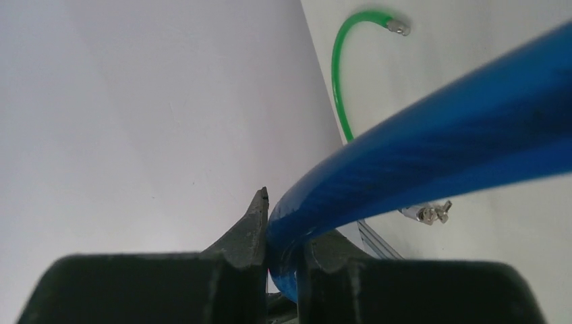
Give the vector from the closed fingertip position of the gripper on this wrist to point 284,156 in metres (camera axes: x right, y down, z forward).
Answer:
(-0.009, -0.031, 0.554)

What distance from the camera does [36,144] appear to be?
606 millimetres

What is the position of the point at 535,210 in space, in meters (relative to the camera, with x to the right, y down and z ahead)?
(0.188, 0.037, 0.219)

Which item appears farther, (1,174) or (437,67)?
(1,174)

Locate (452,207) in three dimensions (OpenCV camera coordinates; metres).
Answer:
(0.184, 0.051, 0.325)

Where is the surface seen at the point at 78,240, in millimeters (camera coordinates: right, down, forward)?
(-482, 180, 660)

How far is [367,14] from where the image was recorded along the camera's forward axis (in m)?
0.35

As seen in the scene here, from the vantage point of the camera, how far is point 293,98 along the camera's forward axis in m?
0.68

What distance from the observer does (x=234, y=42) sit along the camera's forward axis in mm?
635

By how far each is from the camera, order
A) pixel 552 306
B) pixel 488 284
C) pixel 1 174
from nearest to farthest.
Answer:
pixel 488 284, pixel 552 306, pixel 1 174

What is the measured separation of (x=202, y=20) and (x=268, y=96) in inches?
8.32

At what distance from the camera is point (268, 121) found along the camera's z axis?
2.236 feet

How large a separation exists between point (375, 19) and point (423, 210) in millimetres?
238

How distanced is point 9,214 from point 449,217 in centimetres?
84.5

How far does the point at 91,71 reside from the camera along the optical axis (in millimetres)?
598

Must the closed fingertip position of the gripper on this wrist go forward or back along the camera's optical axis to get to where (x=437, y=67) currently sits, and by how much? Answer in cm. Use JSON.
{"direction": "forward", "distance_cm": 11.8}

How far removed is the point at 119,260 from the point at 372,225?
65.5 centimetres

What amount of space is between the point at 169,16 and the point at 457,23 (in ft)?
1.87

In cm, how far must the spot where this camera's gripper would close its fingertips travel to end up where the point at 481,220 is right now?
23.7

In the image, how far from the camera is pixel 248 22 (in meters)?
0.63

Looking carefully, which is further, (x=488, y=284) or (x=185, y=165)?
(x=185, y=165)

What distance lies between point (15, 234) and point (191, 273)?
85.5 centimetres

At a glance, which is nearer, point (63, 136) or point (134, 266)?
point (134, 266)

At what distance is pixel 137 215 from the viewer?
2.205 feet

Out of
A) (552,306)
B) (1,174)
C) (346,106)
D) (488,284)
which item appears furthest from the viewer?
(1,174)

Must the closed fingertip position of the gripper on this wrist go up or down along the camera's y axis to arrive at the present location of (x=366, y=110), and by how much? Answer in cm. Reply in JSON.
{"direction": "up", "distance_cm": 9.8}

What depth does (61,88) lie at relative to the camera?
594 millimetres
